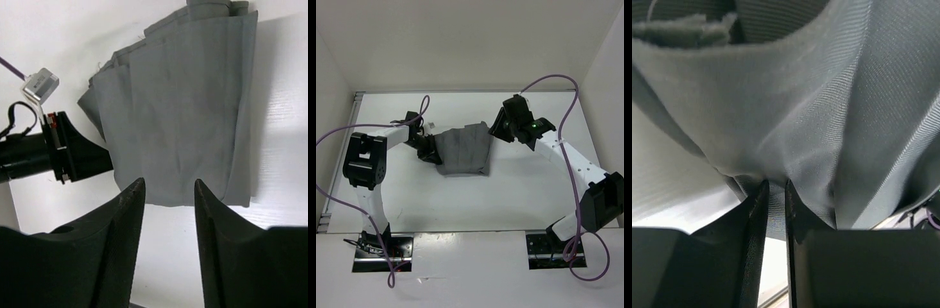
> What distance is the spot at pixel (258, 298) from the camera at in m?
Approx. 0.040 m
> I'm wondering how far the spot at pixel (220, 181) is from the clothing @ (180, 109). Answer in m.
Approx. 0.098 m
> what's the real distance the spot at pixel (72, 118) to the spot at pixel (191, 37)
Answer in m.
Approx. 0.302 m
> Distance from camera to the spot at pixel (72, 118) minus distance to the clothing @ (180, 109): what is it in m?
Approx. 0.194 m
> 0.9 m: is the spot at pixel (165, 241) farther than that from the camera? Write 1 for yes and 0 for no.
0
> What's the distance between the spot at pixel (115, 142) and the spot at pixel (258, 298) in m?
Approx. 0.339 m
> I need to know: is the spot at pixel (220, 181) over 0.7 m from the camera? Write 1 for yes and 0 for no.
0
